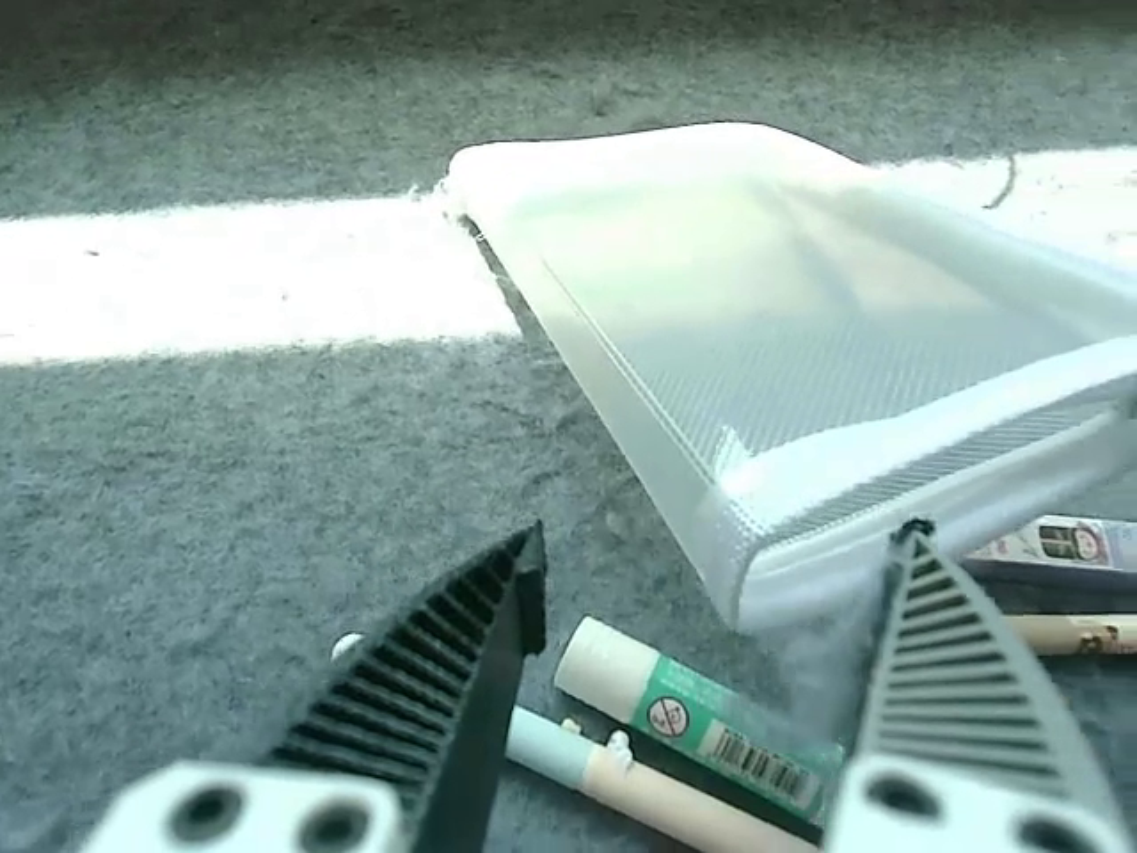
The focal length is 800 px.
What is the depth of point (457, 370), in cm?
26.5
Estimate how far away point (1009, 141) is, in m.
0.35
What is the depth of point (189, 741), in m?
0.20
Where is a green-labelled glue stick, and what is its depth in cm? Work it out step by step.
Pixel: (606, 670)
Edges: (685, 754), (720, 686)
Apparent size = sqrt((720 - 685)**2 + (754 - 686)**2) = 76 px
True size ~ 1.8 cm
Depth = focal length * true size / apparent size = 800 * 1.8 / 76 = 18.9 cm
